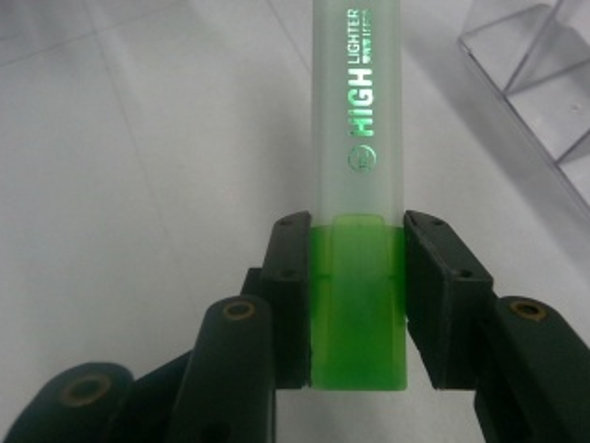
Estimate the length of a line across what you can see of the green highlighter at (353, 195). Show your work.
Actual span ≈ 1.8 cm
Opposite edges: (317, 195), (401, 195)
Apparent span = 401 − 317 = 84 px
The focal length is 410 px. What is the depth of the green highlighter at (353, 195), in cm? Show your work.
Depth = focal length × actual span ÷ apparent span = 410 × 1.8 ÷ 84 = 8.8 cm
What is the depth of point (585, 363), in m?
0.056
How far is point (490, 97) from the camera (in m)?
0.195
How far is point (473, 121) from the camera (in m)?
0.190
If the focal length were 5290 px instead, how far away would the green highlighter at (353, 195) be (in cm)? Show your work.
Depth = focal length × actual span ÷ apparent span = 5290 × 1.8 ÷ 84 = 113.4 cm
